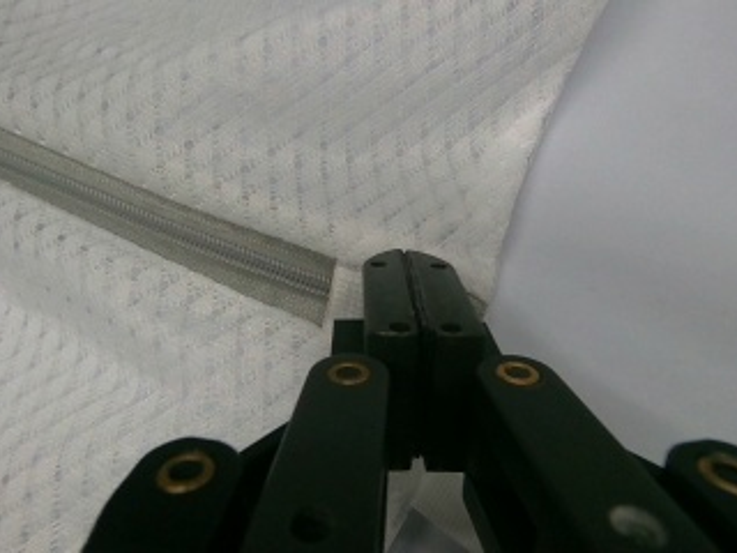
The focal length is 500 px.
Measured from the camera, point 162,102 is 14.9 centimeters away.
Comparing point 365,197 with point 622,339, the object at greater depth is point 365,197.
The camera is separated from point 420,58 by 14.4 centimeters.
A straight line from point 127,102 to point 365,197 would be 8.1 centimeters long.
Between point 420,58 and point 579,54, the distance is 4.3 centimeters.
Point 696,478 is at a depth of 5.7 centimeters.
